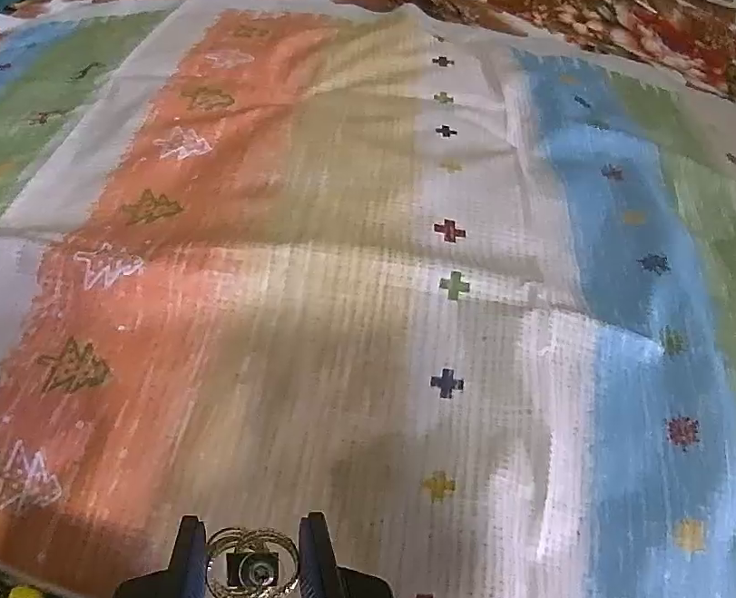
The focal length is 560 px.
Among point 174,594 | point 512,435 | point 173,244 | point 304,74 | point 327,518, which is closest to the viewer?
point 174,594

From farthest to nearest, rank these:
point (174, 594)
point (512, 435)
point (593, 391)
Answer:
point (593, 391) → point (512, 435) → point (174, 594)

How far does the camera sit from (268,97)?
0.436 meters

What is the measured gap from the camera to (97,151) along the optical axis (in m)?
0.378

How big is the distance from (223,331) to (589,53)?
0.563 metres

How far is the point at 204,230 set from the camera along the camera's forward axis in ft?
1.074

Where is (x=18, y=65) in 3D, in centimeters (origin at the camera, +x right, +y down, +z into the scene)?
(-35.7, -27.6, 48.6)

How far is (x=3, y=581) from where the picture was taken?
16.4cm

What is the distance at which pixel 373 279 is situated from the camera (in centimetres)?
30.3

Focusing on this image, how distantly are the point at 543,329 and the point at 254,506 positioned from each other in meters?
0.173

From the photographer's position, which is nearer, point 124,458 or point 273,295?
point 124,458

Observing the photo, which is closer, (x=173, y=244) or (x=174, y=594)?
(x=174, y=594)

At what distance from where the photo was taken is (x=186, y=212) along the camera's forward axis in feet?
1.119

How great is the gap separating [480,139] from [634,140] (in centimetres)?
17.0

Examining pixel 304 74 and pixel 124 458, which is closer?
pixel 124 458

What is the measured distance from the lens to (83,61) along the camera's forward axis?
1.574 feet

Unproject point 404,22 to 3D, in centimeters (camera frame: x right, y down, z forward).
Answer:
(4.9, -29.3, 53.9)

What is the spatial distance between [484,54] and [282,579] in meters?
0.542

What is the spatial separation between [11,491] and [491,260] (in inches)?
11.43

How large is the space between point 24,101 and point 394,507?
47.6cm

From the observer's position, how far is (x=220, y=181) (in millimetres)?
360

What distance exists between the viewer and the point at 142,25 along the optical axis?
53.1 cm

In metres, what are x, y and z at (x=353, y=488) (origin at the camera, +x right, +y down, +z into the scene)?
(-0.005, 0.083, 0.236)
